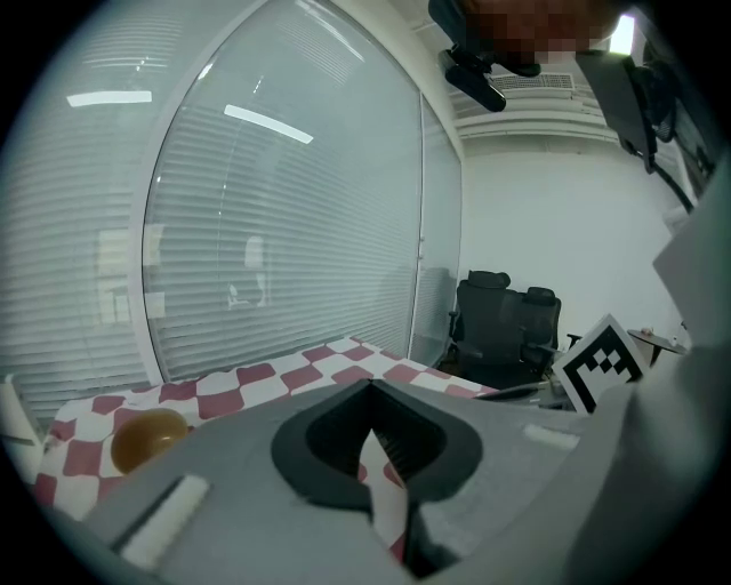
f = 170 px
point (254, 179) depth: 12.1 inches
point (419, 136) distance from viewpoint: 31.2 inches
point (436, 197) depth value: 41.3 inches
